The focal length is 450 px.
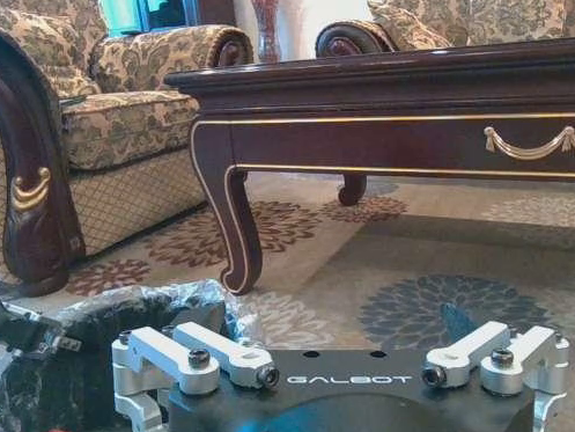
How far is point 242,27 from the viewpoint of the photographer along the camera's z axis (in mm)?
3178

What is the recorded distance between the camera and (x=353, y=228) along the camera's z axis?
1.433 metres

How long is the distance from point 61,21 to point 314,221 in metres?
1.253

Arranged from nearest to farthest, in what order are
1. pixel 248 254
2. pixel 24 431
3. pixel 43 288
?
pixel 24 431, pixel 248 254, pixel 43 288

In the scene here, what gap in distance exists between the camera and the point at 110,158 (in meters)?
1.287

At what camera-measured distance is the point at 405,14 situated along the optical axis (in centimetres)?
200.4

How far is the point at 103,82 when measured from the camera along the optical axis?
185.4 centimetres

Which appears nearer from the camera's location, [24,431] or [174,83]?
[24,431]

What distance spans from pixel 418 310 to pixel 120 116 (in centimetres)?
94.3

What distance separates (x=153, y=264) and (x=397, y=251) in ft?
2.274

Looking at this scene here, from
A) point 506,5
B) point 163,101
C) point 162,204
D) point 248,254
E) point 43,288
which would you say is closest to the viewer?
point 248,254

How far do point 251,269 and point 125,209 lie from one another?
0.548 meters

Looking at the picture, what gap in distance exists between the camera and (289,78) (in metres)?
0.823

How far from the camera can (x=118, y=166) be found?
136.3 cm

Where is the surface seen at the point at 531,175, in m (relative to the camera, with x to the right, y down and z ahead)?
(0.390, -0.065, 0.700)

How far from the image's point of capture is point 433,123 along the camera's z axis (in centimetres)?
74.4

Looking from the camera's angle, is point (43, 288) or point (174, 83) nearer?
point (174, 83)

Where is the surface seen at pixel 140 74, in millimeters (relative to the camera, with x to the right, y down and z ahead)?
(-572, -553, 1786)

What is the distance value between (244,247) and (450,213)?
2.525 ft

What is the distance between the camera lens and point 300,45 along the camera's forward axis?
3020 mm

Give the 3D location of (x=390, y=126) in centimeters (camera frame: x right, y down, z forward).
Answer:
(18.0, -15.6, 78.1)

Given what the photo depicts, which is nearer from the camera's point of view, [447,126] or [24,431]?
[24,431]

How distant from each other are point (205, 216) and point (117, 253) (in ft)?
1.221
